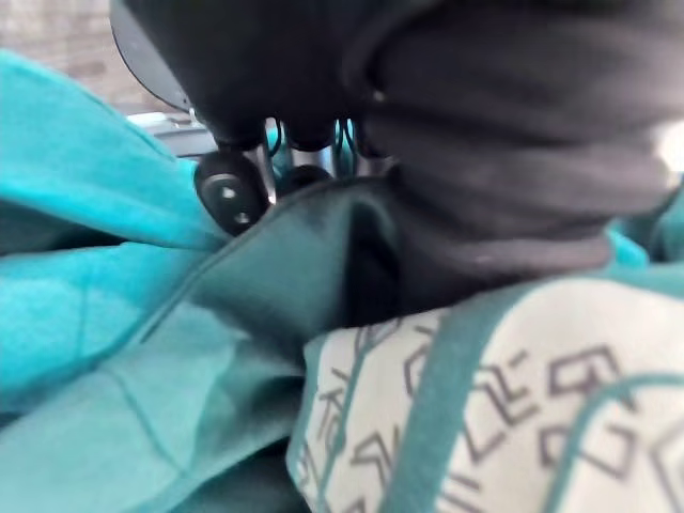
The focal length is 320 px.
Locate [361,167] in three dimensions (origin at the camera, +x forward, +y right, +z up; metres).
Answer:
(0.109, 0.004, 0.034)

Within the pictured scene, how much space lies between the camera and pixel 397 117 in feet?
0.191

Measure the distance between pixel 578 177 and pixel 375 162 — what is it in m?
0.063

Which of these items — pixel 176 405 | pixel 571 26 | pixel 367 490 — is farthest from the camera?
pixel 176 405

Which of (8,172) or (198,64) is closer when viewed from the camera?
(198,64)

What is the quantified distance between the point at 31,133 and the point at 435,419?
136mm

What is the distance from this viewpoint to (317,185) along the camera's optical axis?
0.085 metres

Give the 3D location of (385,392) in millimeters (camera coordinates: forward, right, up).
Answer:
(61, 7, -24)

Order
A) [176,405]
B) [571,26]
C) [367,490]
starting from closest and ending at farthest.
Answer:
[571,26] < [367,490] < [176,405]

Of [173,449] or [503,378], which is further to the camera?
[173,449]

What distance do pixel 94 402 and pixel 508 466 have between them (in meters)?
0.089

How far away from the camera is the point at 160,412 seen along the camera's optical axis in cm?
8.0

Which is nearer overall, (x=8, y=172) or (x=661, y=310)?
(x=661, y=310)

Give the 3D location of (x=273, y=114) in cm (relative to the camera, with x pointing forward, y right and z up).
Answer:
(8.6, -2.1, 4.0)

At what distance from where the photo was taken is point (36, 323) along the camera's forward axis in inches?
3.35

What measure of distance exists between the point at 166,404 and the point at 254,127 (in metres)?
0.078

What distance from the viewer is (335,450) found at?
67 millimetres

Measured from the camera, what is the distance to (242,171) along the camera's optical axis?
0.100m

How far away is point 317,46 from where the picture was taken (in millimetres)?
55

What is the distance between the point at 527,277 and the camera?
63 mm

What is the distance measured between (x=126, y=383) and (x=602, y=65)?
11.1cm

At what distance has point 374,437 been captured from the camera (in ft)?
0.199

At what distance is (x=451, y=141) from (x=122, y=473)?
10.2 centimetres
